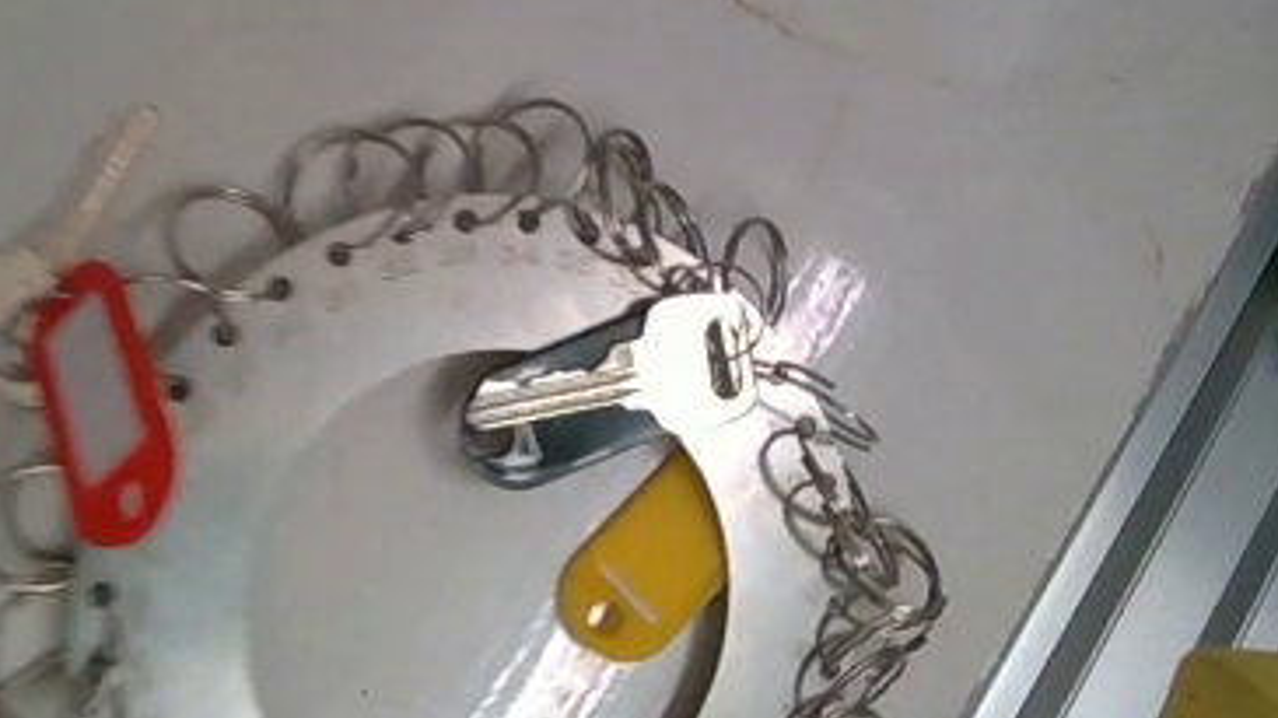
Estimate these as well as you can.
Question: If the image were flipped top-to-bottom, would the yellow-tagged key at pixel column 646, row 572 lie to the right or left of the red tag at pixel column 96, row 369?
Answer: Right

Question: Would pushing the yellow-tagged key at pixel column 646, row 572 to the right, as seen from the camera, move it toward the red tag at pixel column 96, row 369?
Answer: No

